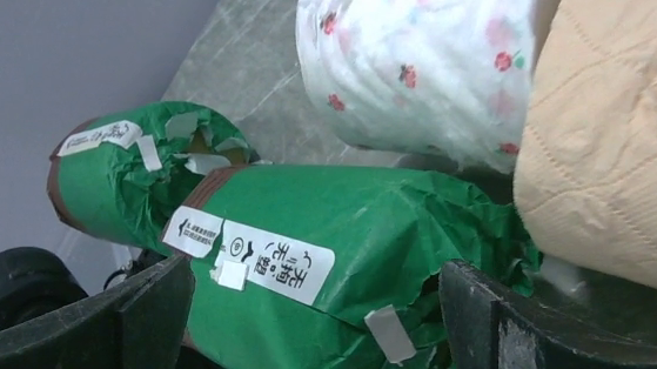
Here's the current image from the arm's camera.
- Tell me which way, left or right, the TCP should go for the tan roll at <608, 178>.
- right
